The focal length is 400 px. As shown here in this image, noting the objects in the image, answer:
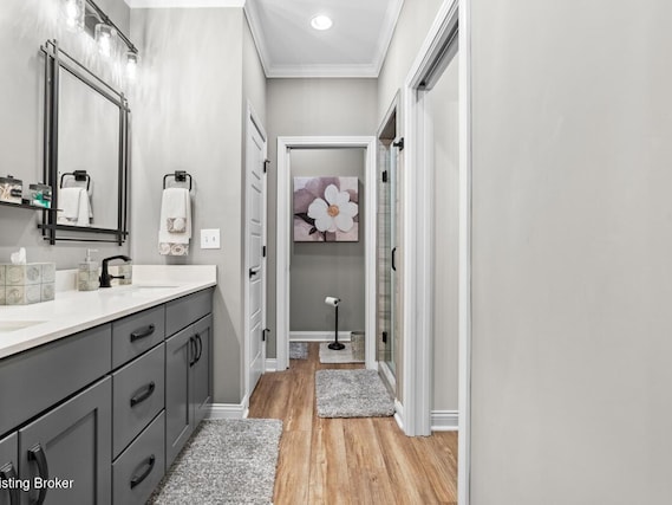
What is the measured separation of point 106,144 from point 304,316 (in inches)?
117

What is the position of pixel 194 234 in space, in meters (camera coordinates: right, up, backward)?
(-0.89, 0.11, -2.47)

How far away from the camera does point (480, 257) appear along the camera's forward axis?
50.6 inches

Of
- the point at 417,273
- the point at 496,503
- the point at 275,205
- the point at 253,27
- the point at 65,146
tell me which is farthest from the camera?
the point at 275,205

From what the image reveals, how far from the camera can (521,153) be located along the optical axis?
40.3 inches

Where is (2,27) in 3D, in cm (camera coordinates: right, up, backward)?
(-129, 87, -150)

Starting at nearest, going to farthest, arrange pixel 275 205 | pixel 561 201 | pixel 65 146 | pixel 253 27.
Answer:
pixel 561 201 < pixel 65 146 < pixel 253 27 < pixel 275 205

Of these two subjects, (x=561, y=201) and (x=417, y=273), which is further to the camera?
(x=417, y=273)

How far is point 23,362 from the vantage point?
0.86m

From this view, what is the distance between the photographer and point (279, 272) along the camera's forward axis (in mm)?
3464

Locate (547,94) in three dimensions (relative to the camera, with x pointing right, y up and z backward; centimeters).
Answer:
(47, 35, -91)

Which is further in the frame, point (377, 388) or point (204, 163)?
point (377, 388)

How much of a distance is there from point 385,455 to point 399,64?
233 centimetres

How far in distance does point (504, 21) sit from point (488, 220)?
55 centimetres

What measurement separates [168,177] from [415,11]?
173cm

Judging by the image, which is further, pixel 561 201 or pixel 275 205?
pixel 275 205

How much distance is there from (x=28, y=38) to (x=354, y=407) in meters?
2.63

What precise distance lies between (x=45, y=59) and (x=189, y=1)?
1.08 metres

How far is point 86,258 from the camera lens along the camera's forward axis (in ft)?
6.66

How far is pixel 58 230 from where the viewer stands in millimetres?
1815

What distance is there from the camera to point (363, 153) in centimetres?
463

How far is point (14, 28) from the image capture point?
5.12 feet

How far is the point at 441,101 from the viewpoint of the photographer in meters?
2.38
